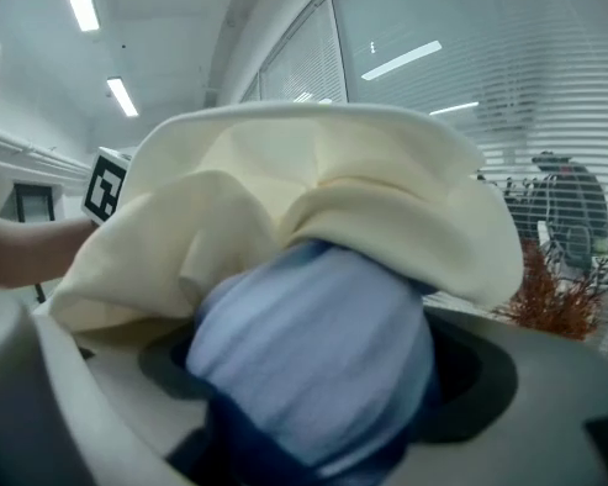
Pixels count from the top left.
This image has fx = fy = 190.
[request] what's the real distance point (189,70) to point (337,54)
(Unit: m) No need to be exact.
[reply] 3.01 metres.
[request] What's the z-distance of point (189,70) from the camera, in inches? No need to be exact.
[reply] 77 inches.
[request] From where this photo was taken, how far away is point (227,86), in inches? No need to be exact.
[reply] 87 inches.
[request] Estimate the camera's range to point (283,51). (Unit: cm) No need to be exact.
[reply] 97 centimetres.
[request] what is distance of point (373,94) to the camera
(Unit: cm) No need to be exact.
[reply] 58 centimetres.
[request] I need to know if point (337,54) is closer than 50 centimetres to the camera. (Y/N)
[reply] N.
